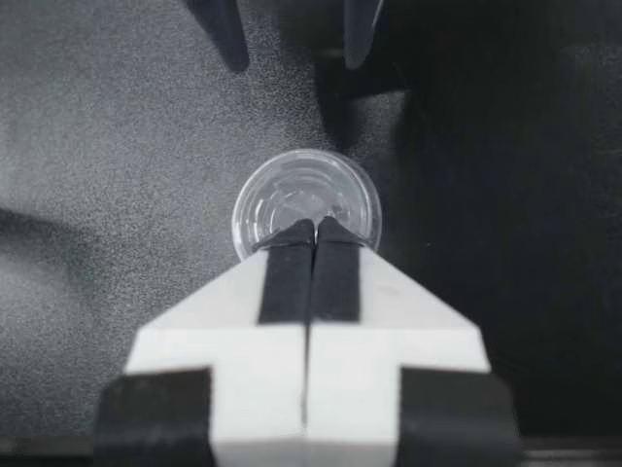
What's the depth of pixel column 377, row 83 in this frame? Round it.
21 cm
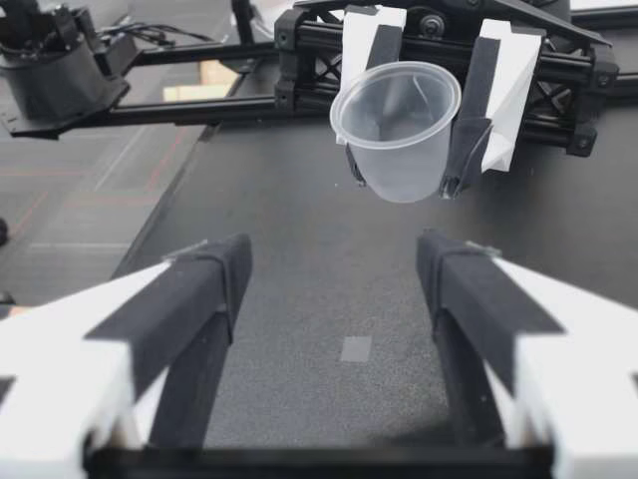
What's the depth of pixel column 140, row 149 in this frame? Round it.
245 cm
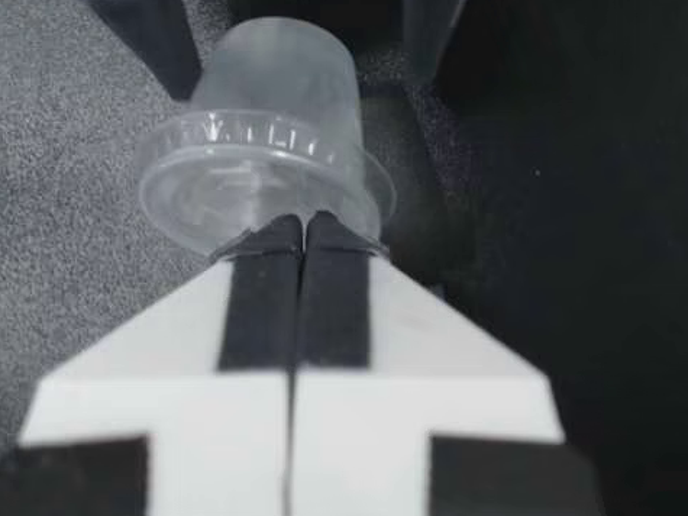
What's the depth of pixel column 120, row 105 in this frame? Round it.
20 cm
